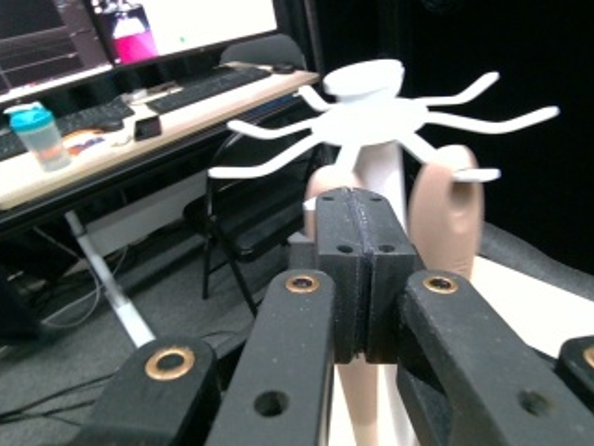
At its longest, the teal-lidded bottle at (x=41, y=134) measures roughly 0.160 meters.
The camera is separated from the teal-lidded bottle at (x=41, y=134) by 0.991 meters.
